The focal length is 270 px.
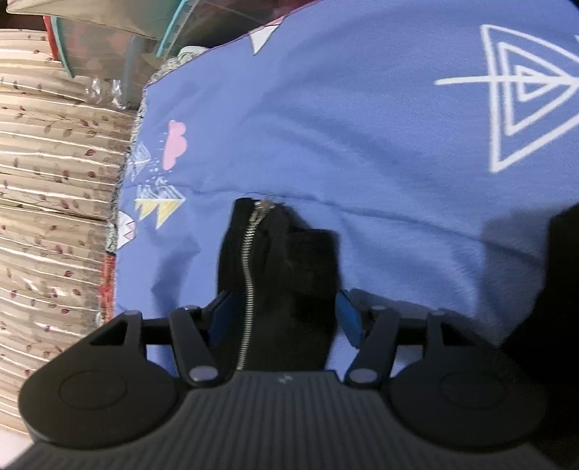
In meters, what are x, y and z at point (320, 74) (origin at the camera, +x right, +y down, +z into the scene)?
(0.028, -0.126, 0.188)

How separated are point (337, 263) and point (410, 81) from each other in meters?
0.113

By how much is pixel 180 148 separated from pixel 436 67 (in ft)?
1.214

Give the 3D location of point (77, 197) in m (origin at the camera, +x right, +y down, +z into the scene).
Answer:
(-0.891, -0.154, 0.906)

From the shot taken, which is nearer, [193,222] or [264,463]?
[264,463]

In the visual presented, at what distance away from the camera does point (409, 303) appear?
0.116m

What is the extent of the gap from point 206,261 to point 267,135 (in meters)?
0.188

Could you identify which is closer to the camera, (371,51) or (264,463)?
(264,463)

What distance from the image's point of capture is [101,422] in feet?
0.111

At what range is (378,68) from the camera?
0.144 m

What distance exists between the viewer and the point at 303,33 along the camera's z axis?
214 millimetres

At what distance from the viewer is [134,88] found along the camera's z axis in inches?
28.20

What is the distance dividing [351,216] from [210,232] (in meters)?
0.230

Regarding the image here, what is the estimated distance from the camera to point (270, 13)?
293mm

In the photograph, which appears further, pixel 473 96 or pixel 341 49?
pixel 341 49

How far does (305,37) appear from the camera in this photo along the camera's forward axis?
209 millimetres

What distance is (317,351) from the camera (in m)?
0.142
